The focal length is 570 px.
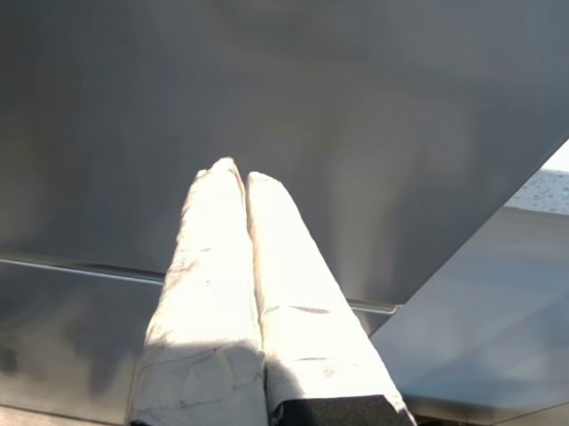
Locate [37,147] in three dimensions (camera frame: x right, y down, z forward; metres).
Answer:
(-0.111, -0.030, 0.242)

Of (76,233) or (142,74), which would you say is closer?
(142,74)

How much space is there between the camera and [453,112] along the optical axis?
21.5 cm

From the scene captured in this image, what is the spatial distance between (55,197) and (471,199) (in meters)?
0.195

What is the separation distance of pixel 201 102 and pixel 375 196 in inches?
3.58

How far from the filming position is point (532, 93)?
20.7 centimetres

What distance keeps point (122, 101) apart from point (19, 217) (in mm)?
124

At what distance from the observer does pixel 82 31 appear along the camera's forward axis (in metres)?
0.187

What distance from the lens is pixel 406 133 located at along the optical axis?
22.6 cm

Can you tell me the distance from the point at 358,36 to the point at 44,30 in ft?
0.346

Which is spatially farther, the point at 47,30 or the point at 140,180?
the point at 140,180

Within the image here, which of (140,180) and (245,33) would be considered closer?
(245,33)

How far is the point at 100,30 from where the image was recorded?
0.186m

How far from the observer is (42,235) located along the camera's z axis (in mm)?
313

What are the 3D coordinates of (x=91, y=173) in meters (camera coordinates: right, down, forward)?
(-0.090, -0.018, 0.257)

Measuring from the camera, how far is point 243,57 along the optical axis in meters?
0.195

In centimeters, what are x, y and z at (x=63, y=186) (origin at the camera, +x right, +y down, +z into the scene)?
(-10.8, -1.3, 26.7)

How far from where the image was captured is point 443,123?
220 mm

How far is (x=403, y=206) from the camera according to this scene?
26.7cm

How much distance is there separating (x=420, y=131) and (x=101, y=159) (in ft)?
0.439

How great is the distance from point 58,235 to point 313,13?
0.205 meters
